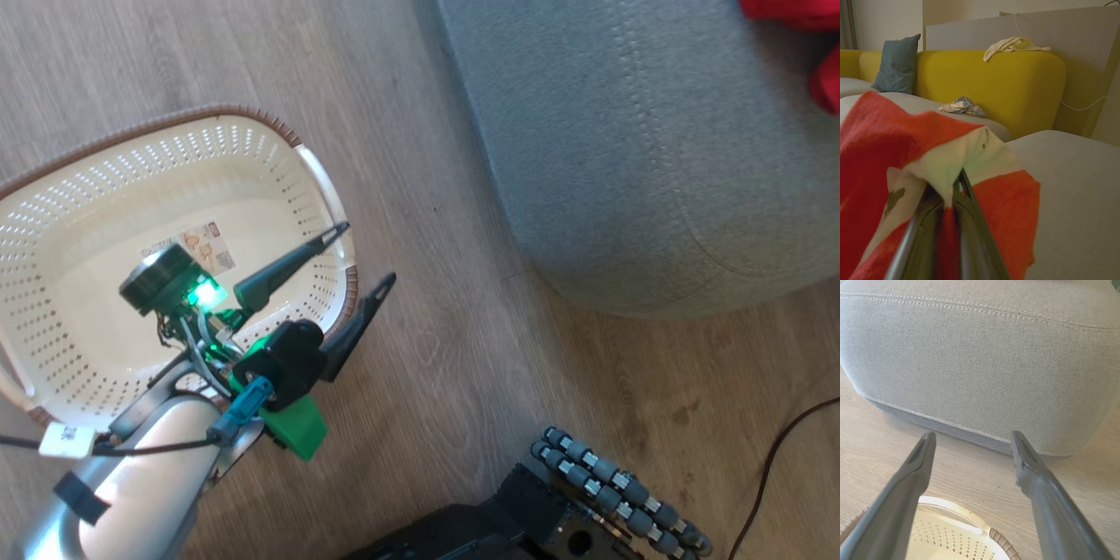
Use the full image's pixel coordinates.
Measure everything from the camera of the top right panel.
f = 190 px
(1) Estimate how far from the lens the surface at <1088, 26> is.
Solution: 93.2 cm
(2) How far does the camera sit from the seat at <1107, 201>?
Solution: 45.5 cm
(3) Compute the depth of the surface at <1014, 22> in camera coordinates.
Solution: 113.0 cm
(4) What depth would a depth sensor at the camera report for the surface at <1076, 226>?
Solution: 37.3 cm
